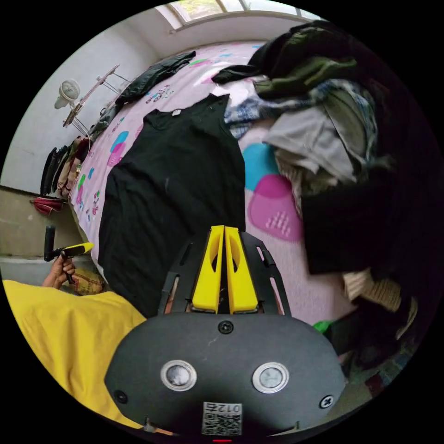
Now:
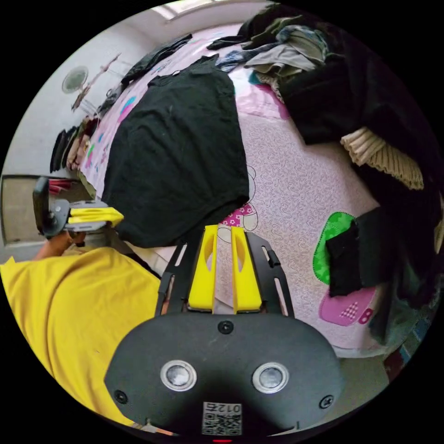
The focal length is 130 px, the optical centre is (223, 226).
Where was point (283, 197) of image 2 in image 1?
hidden
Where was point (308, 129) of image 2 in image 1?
[317, 263]
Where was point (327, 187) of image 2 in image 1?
[317, 307]
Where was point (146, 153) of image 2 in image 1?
[146, 239]
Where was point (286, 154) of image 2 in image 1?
[290, 282]
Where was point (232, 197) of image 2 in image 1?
hidden
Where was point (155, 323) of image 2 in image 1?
on the gripper
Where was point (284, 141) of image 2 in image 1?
[292, 268]
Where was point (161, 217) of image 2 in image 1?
hidden
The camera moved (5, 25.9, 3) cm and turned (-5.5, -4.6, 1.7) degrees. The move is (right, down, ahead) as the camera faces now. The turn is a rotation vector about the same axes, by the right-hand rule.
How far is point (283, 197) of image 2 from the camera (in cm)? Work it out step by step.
Match in image 1: hidden, so can't triangulate
Estimated depth ≈ 24.4 cm
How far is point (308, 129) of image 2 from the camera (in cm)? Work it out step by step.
Match in image 1: (317, 263)
Lens distortion: too large to triangulate
Estimated depth ≈ 19.5 cm
